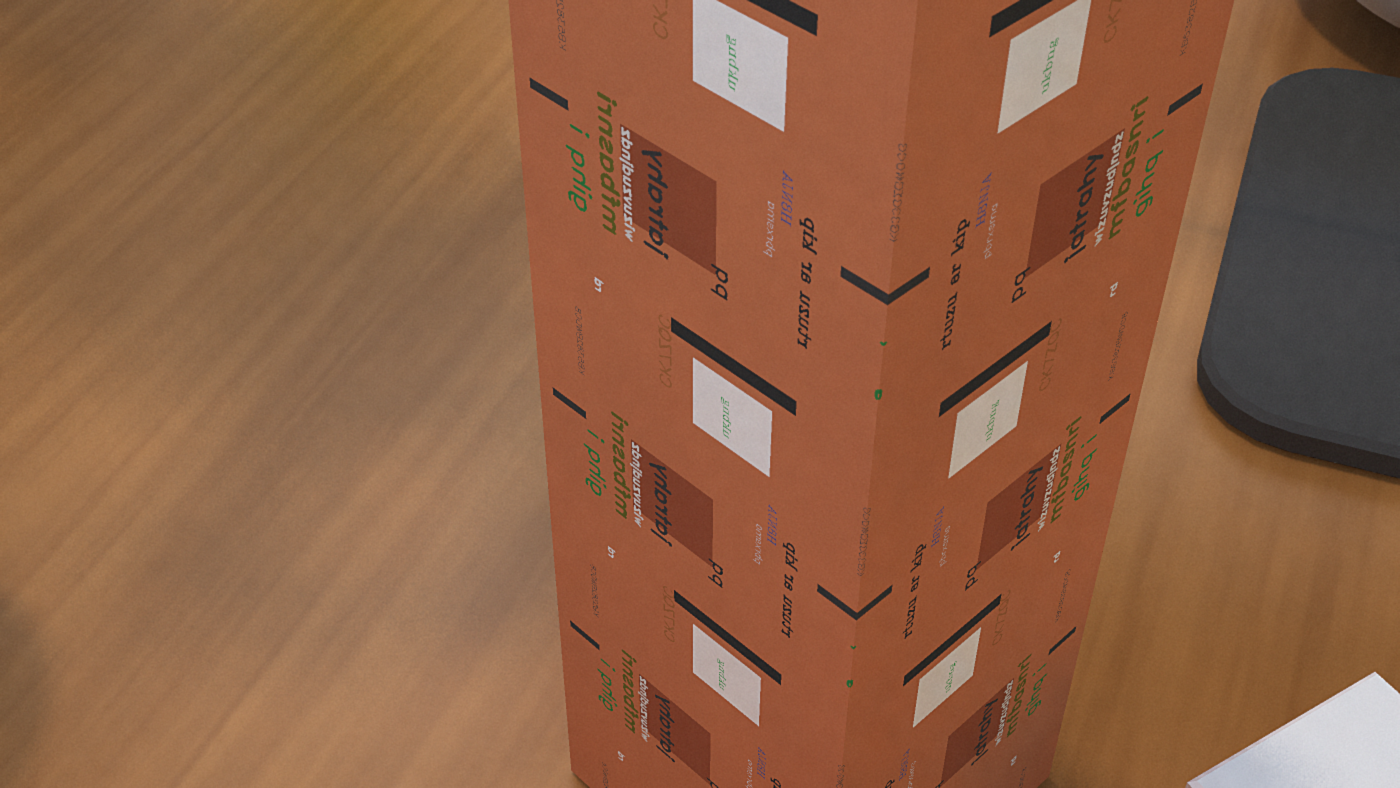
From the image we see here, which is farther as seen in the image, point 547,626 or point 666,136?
point 547,626

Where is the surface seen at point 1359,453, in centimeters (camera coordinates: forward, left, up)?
(41.2, -15.7, -1.4)

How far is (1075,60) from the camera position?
20.8 cm

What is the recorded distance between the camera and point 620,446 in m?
0.270

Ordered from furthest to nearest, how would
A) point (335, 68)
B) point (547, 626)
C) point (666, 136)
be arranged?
point (335, 68), point (547, 626), point (666, 136)

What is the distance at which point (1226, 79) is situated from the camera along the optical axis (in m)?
0.543

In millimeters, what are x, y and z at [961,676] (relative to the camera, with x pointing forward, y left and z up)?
(286, -43, -47)

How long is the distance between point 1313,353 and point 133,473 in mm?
291

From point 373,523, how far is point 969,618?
0.175 meters

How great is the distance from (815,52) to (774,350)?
0.047 meters

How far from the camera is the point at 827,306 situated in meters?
0.213

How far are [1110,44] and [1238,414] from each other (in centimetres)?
23.0

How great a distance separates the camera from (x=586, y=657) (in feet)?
1.046

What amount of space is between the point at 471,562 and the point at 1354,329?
0.229 meters

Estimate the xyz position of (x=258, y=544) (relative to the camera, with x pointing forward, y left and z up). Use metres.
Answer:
(0.398, 0.101, -0.035)

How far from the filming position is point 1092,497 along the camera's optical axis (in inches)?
11.33

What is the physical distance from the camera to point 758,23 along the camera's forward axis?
7.76 inches

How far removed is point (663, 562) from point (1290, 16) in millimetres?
386

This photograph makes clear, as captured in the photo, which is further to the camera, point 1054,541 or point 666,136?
point 1054,541

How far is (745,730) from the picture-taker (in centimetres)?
28.6

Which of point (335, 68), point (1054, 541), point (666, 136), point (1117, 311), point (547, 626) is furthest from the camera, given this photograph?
point (335, 68)

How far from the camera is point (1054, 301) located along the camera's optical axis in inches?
9.37
